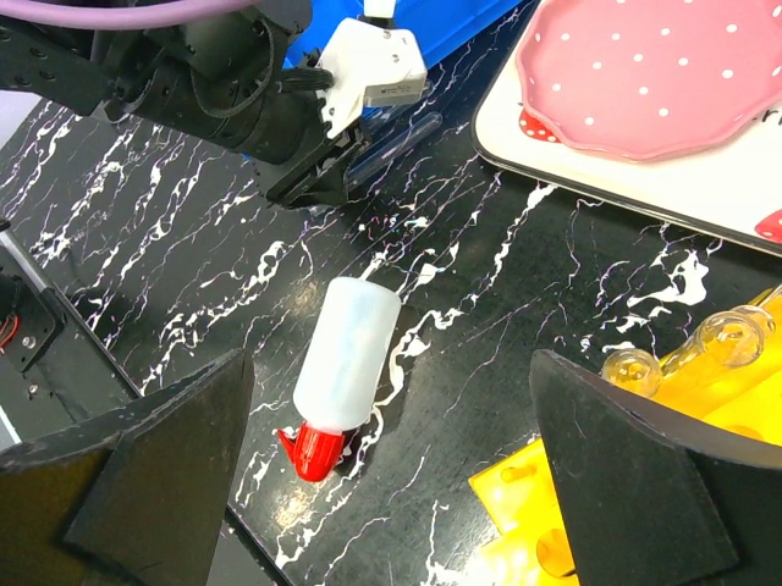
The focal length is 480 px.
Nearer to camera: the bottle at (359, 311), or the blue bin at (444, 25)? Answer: the bottle
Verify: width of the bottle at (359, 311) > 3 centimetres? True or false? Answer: true
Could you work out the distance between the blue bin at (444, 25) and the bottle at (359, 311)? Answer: approx. 27.7 centimetres
